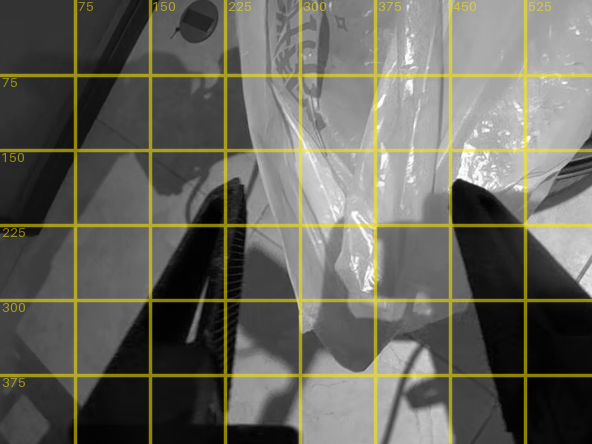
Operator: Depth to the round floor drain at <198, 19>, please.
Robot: 604 mm
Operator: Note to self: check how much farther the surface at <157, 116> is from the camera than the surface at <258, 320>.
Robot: 92 mm
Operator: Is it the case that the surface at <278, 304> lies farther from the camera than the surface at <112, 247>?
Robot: no
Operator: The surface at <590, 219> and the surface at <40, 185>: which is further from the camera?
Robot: the surface at <40, 185>
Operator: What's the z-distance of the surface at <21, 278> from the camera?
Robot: 699 mm
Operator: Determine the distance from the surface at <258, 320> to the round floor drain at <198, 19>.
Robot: 377 mm
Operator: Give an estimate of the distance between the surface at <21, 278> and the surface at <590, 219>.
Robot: 711 mm
